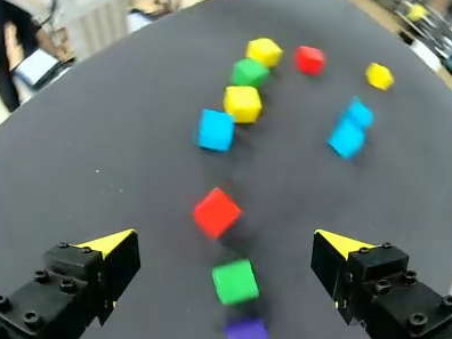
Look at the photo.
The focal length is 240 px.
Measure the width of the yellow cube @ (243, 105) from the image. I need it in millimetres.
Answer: Close to 40 millimetres.
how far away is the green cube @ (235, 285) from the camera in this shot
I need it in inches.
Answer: About 6.7 inches.
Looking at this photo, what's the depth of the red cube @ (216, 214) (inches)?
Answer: The camera is 7.7 inches from the red cube @ (216, 214).
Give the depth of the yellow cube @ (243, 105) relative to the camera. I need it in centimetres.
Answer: The yellow cube @ (243, 105) sits about 25.6 centimetres away.
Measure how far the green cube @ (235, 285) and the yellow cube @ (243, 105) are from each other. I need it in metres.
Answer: I get 0.178 metres.
